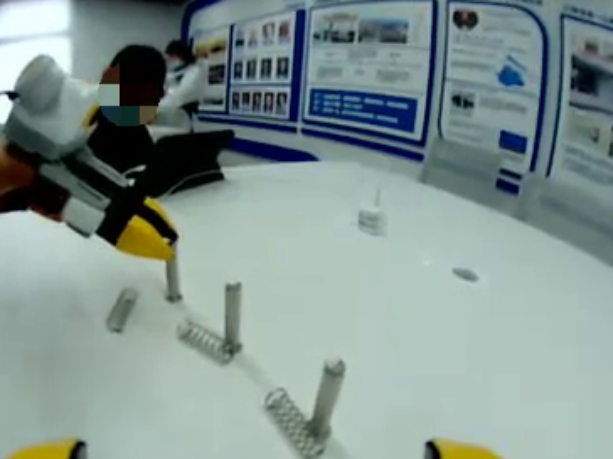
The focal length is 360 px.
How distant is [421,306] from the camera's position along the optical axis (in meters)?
0.36

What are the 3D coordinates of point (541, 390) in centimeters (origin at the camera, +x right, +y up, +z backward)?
(21.8, -13.2, -24.3)

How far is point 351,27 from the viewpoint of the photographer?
240.0 cm

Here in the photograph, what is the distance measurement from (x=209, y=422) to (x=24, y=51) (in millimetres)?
4819

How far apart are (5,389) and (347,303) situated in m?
0.31

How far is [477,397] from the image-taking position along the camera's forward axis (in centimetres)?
23.5

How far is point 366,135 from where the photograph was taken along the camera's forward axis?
8.394 ft

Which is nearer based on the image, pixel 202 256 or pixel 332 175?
pixel 202 256

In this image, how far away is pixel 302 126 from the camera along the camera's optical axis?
2998 millimetres

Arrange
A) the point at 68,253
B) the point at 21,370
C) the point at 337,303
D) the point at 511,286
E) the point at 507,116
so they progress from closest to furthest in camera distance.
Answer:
the point at 21,370
the point at 337,303
the point at 68,253
the point at 511,286
the point at 507,116

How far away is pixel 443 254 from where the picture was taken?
0.52 m

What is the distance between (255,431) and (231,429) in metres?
0.01

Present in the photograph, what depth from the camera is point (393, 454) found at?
18.1 centimetres

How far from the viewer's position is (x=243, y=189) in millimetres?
736

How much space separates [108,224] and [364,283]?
0.895 ft

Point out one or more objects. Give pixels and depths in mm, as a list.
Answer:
- wall posters (495, 74): 1760 mm

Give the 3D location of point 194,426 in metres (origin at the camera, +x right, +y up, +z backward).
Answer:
(-0.066, -0.119, -0.182)

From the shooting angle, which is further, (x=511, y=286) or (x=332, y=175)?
(x=332, y=175)
